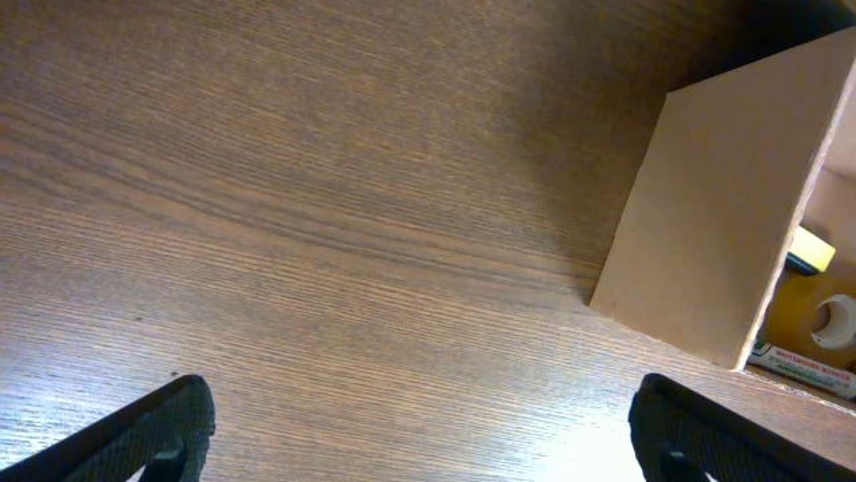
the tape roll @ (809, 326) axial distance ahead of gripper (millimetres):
148
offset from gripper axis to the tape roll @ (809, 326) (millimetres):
right by 239, down by 93
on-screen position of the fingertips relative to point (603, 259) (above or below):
below
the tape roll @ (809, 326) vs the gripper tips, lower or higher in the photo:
higher
